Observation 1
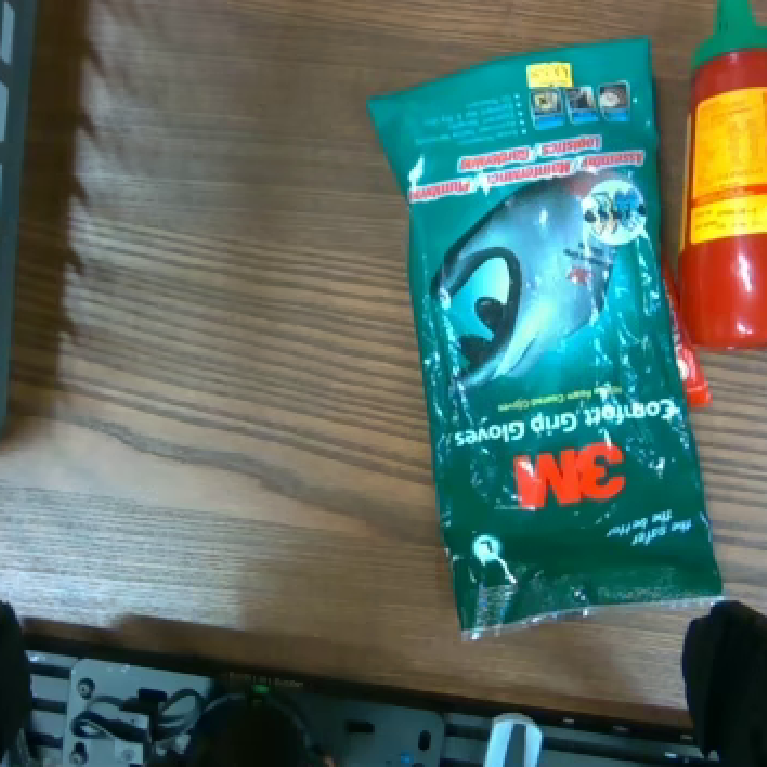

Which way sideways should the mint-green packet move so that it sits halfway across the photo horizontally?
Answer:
left
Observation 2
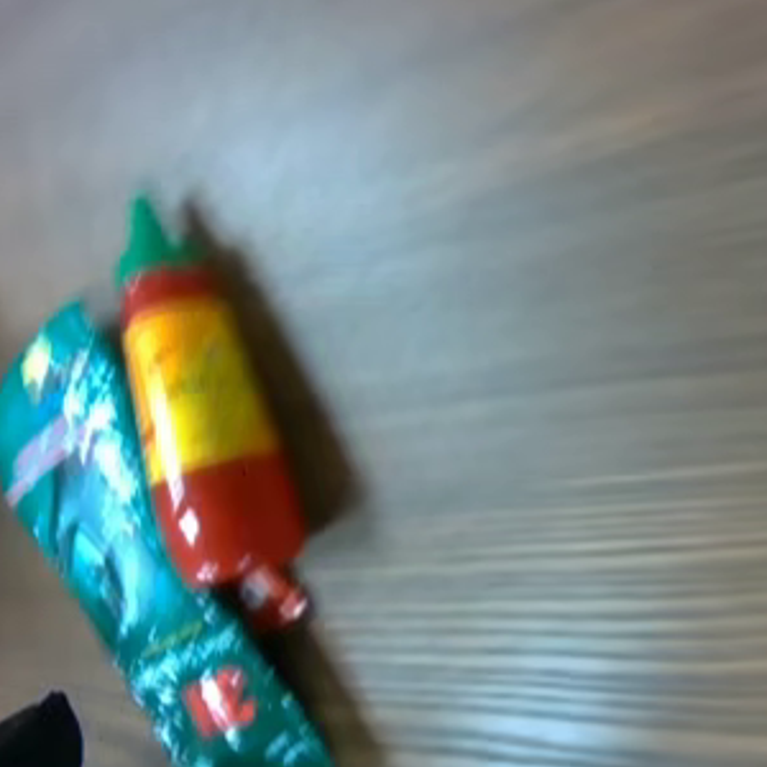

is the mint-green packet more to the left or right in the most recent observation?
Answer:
left
